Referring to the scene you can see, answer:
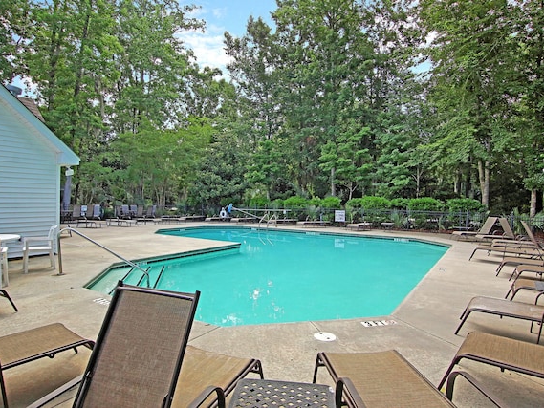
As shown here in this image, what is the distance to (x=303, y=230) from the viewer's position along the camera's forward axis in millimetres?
14014

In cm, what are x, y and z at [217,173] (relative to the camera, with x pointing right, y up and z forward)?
(-352, 199, 2065)

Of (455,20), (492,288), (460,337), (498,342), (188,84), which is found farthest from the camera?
(188,84)

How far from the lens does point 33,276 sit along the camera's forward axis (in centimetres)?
521

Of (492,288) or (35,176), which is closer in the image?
(492,288)

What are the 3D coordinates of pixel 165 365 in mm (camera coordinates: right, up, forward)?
(-501, -764, 1515)

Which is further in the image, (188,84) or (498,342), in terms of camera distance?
(188,84)

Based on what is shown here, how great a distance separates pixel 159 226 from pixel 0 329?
12.2 meters

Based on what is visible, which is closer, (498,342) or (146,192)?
(498,342)

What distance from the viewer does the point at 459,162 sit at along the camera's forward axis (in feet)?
48.1

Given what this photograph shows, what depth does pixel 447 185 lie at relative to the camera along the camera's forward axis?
1963 centimetres

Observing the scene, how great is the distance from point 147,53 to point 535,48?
1916cm

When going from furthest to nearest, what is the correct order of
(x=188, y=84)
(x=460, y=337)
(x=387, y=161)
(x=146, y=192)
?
(x=188, y=84) > (x=146, y=192) > (x=387, y=161) > (x=460, y=337)

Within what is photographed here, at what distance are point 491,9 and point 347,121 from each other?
9.61 m

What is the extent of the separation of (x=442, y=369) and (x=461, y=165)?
16431mm

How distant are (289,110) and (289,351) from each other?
2028 centimetres

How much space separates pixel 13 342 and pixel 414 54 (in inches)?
676

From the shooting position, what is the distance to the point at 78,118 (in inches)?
606

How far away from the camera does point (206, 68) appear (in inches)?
1043

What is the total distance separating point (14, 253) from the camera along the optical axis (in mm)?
6599

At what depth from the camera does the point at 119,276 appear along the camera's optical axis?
19.8ft

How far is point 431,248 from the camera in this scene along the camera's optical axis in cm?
1057

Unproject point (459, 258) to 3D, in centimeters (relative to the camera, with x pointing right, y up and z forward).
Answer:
(440, -128, 737)
